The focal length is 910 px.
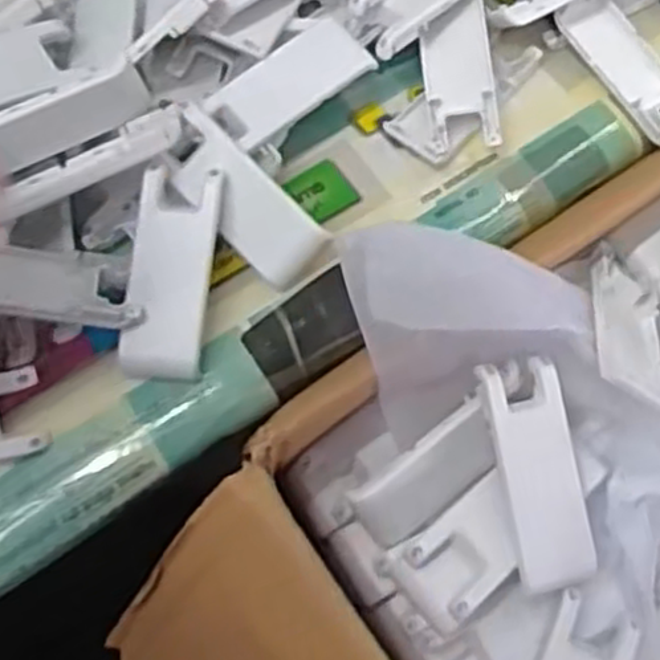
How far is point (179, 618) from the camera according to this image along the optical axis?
0.443 meters

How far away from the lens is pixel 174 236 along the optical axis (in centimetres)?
45.0

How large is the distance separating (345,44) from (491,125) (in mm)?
90

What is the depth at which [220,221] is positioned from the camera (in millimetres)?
459

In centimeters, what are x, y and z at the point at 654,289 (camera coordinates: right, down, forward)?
(17.4, -2.2, 48.0)

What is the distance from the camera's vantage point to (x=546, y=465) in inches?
16.80

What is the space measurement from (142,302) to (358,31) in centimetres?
19.3

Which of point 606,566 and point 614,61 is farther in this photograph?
point 614,61

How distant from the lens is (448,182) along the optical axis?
19.44 inches

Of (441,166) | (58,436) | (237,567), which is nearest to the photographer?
(237,567)

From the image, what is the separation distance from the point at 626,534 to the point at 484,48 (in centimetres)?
26.6

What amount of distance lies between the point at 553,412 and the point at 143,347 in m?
0.196

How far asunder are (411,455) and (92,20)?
0.306 meters

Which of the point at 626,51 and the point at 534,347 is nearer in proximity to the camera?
the point at 534,347

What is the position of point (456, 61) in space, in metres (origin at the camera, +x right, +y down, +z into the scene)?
(0.071, -0.151, 0.498)

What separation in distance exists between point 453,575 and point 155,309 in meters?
0.187

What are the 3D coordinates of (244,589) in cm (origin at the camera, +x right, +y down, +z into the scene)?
(-3.5, 10.8, 40.6)

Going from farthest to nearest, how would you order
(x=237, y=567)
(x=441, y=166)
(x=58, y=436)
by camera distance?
1. (x=441, y=166)
2. (x=58, y=436)
3. (x=237, y=567)

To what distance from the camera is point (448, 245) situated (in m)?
0.391

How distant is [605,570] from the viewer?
0.432 meters

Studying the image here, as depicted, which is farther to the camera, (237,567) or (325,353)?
(325,353)

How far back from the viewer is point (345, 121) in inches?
20.29

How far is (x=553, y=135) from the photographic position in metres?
0.500
